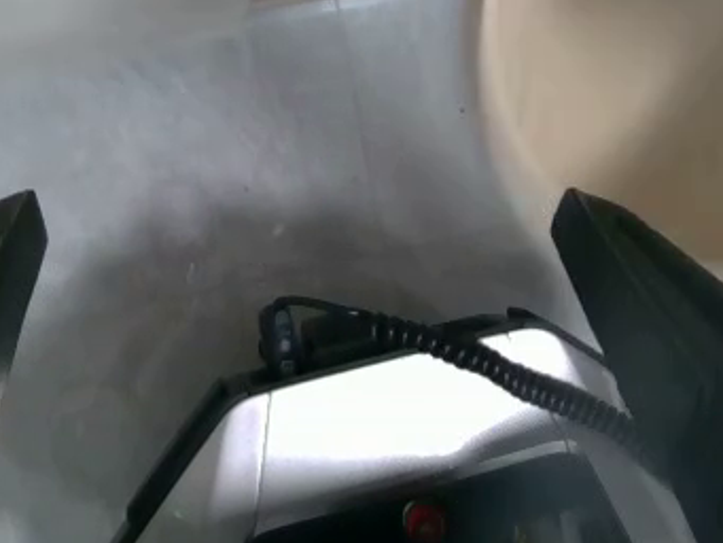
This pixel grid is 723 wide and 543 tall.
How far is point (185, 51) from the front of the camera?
0.682 meters

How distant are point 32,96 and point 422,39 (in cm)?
41.7

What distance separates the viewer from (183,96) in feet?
2.254

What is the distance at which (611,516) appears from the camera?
0.582 metres

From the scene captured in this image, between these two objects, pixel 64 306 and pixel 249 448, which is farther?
pixel 64 306

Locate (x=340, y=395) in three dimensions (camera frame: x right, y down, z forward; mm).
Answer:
(-17, 91, 513)

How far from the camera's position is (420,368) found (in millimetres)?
521

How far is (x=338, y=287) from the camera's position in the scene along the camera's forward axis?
75.2 centimetres

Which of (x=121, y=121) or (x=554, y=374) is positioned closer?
(x=554, y=374)

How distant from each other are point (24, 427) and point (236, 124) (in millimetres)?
389

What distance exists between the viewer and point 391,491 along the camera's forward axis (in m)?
0.548

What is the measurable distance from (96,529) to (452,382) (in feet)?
1.450

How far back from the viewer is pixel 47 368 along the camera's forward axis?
26.65 inches

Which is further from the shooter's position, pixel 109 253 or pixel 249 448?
pixel 109 253

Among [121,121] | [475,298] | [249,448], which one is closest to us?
[249,448]

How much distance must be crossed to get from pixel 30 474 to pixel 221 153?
15.56 inches

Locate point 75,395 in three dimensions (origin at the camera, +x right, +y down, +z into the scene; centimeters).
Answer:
(-30.0, 13.1, 69.0)

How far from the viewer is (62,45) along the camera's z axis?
45.0cm

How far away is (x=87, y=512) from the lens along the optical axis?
709mm

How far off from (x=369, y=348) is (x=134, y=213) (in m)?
0.311

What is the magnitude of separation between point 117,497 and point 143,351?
6.46 inches

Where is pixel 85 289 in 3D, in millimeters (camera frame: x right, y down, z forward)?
(-285, 19, 678)

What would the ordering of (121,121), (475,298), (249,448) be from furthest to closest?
(475,298) > (121,121) > (249,448)
